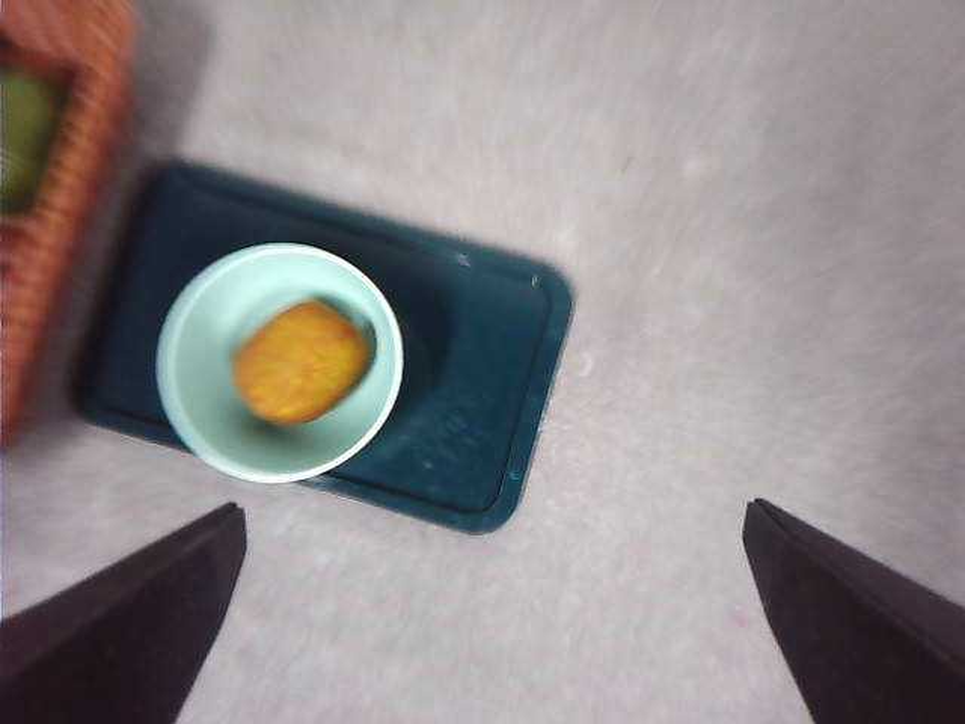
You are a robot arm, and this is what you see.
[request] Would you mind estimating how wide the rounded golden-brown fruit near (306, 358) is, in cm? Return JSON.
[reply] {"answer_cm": 6.8}
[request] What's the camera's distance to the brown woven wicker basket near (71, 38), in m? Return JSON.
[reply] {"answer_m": 0.388}
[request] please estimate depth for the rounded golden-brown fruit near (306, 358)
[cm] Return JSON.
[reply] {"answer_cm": 35.5}
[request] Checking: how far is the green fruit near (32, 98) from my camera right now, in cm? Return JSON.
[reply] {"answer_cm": 35.5}
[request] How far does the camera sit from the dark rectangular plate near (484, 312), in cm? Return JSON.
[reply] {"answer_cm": 40.4}
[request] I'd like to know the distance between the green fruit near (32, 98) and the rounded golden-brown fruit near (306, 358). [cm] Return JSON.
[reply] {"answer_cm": 19.8}
